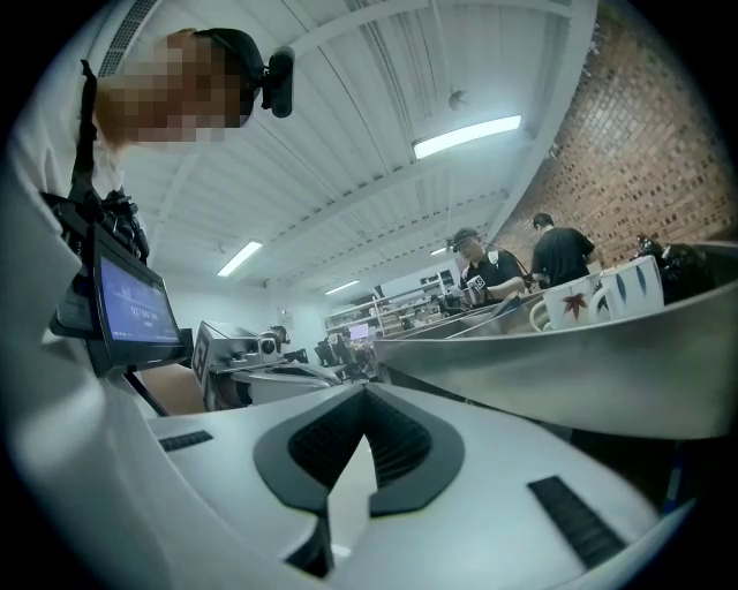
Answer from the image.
[INFO] camera range to the spot at [355, 196] (meters): 2.0
[INFO] the spot at [378, 396] distance from the spot at [447, 197] (meters): 3.1
[INFO] the spot at [403, 408] → the spot at [355, 196] length (meters): 2.4
[INFO] real distance the spot at [321, 300] to the spot at [226, 242] (meters): 2.6
[INFO] farther from camera (the spot at [378, 396] vs the spot at [321, 300]): spot at [321, 300]
[INFO] nearer of the spot at [403, 408] and the spot at [447, 197]: spot at [403, 408]
